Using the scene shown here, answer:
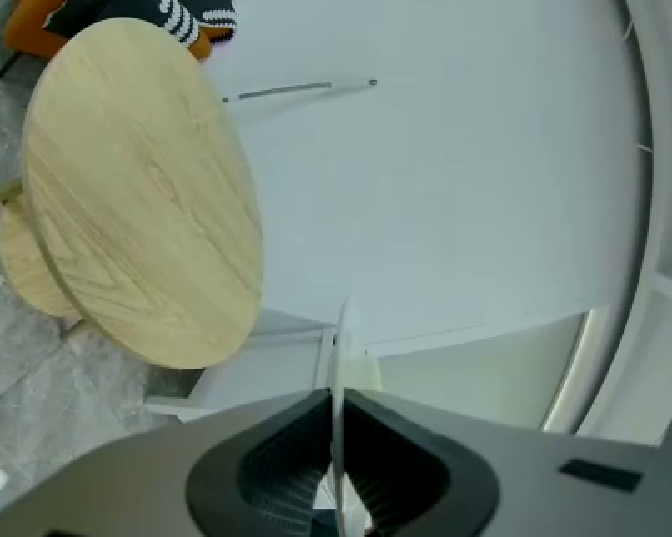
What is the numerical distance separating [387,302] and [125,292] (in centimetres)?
100.8

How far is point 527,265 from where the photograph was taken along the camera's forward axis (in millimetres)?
1019

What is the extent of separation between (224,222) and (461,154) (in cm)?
89.1

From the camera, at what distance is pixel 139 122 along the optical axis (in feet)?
0.787

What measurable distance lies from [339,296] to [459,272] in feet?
1.782

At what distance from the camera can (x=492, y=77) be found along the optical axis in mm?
752

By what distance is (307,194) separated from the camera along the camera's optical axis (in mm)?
952

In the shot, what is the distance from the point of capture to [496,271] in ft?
3.391

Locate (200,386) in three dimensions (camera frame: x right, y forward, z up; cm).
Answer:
(-56.2, 91.8, -49.0)

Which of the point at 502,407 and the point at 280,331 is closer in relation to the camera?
the point at 280,331

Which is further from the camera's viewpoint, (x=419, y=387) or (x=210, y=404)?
(x=419, y=387)

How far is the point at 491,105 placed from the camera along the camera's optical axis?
79.5cm

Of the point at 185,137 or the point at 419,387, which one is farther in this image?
the point at 419,387

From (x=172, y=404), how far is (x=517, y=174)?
1.659 meters

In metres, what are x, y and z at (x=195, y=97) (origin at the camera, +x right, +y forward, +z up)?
(-0.261, 0.381, 0.320)

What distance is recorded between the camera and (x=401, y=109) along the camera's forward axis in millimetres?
827

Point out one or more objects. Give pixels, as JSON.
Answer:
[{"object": "plate", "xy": [341, 396]}]

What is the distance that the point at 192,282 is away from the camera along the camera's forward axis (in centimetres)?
32.7
